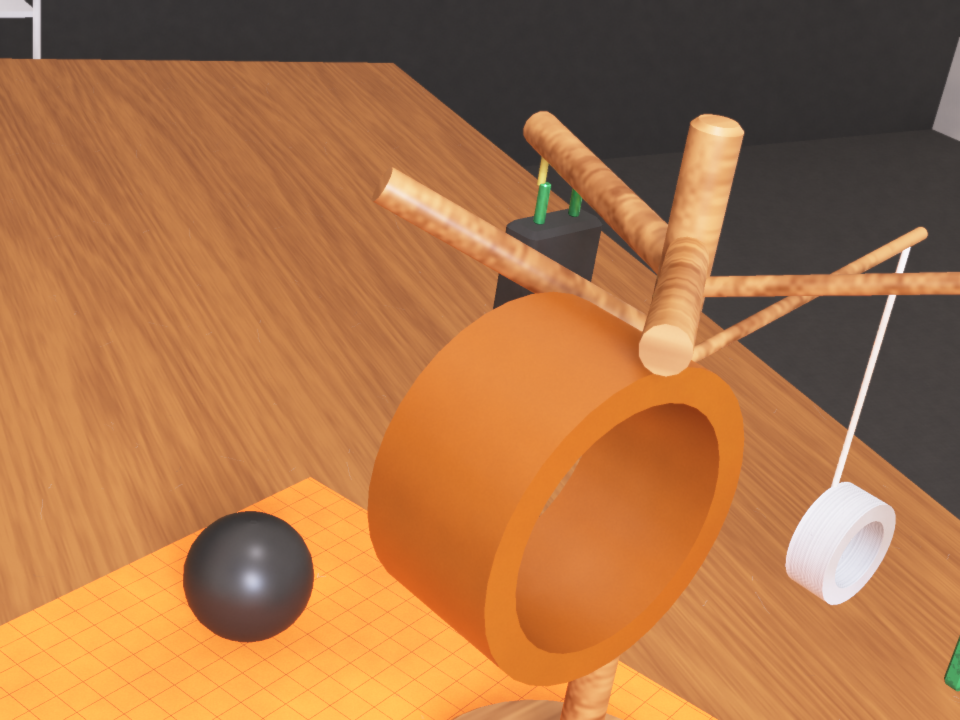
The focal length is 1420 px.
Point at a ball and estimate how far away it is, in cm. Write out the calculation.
Position in the image: (248, 576)
Endpoints: (183, 576), (313, 576)
Span in pixels = 313 - 183 = 130 px
Physical span ~ 5.5 cm
Distance = focal length * physical span / span in pixels = 1420 * 5.5 / 130 = 60.1 cm
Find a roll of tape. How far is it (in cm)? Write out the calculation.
Position in the image: (831, 539)
Endpoints: (809, 590), (870, 495)
Span in pixels = sqrt((870 - 809)**2 + (590 - 495)**2) = 113 px
Physical span ~ 4.6 cm
Distance = focal length * physical span / span in pixels = 1420 * 4.6 / 113 = 57.8 cm
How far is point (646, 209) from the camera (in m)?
0.46
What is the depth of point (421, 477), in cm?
36.1
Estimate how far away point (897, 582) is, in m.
0.74
